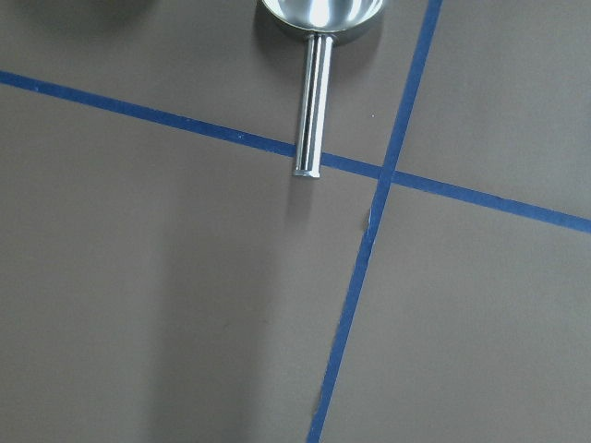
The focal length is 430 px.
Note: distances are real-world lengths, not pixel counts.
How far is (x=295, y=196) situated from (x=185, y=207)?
0.290ft

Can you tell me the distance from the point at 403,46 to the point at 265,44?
0.343 feet

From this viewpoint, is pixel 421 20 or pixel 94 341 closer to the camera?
pixel 421 20

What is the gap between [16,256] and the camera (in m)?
0.353

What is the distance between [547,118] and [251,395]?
0.317 meters

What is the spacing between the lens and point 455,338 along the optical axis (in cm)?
33.7

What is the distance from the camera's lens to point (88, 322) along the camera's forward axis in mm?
354

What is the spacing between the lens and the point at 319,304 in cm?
34.1

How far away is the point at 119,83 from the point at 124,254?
0.447 ft

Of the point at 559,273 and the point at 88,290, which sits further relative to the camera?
the point at 88,290

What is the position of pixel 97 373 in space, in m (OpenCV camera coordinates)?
(-0.167, 0.128, 0.356)

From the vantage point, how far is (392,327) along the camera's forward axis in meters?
0.339

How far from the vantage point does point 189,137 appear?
33.7 cm

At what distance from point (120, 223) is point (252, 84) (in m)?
0.154

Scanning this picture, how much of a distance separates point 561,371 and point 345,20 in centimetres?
31.3

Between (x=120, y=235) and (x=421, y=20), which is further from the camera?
(x=120, y=235)

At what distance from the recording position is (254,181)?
1.105 ft

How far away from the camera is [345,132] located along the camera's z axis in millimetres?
329

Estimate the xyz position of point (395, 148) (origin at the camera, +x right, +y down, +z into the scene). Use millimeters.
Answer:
(76, -55, 328)

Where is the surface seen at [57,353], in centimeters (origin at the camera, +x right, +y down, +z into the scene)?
(-20.0, 11.2, 35.7)

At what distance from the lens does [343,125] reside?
1.080 ft
